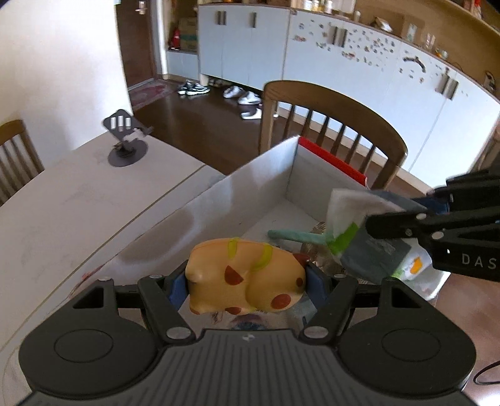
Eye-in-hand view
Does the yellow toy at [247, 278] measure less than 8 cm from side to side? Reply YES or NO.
YES.

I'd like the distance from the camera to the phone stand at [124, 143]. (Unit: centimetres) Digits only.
34.3

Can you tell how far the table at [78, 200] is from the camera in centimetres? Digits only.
32.0

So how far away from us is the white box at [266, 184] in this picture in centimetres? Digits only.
27.1

